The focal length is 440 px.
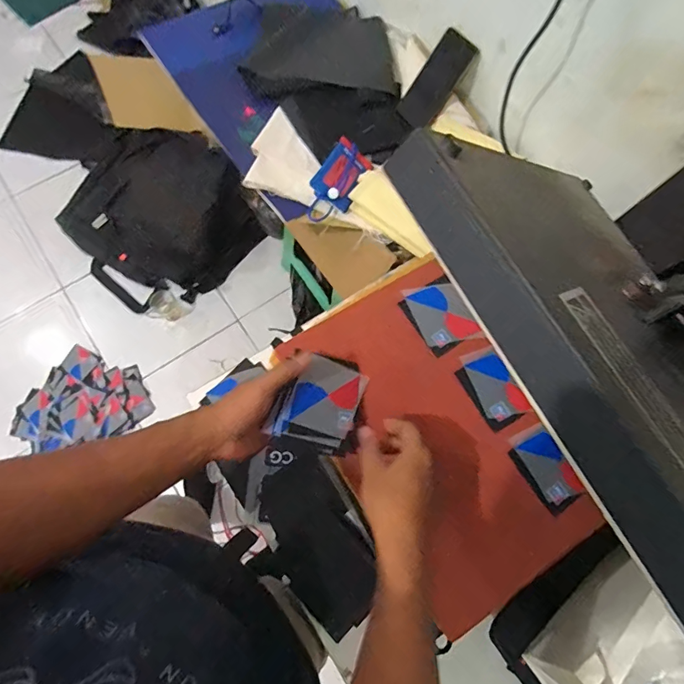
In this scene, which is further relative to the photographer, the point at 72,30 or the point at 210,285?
the point at 72,30

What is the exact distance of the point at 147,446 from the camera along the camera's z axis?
0.392 meters

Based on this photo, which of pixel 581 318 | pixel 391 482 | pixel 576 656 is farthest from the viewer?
pixel 576 656

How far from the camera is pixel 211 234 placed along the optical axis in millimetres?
1416

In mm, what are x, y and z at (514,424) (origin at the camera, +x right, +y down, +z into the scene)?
(212, 101, 539)

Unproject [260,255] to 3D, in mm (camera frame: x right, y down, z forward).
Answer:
(-262, -280, 1414)

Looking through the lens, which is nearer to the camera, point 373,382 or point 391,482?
point 391,482

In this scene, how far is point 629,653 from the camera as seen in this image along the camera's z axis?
0.451 meters

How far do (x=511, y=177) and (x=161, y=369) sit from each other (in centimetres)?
118.9

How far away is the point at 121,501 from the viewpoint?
38.1 centimetres

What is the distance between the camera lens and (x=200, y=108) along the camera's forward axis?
3.046 ft

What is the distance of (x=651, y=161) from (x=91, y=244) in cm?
146.8

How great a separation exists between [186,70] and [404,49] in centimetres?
45.6

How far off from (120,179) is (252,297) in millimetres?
567

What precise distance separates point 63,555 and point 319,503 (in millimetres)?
357

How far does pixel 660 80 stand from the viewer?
0.549 meters

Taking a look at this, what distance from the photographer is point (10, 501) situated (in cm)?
32.3

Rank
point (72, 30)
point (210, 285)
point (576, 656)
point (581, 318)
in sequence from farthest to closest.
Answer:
point (72, 30) > point (210, 285) > point (576, 656) > point (581, 318)

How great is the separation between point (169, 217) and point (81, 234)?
29.2 centimetres

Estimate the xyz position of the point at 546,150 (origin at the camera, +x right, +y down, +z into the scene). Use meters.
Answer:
(0.333, -0.312, 0.712)

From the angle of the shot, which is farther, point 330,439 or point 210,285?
point 210,285

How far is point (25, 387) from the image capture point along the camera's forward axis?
56.28 inches

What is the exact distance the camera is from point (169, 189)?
1.386m
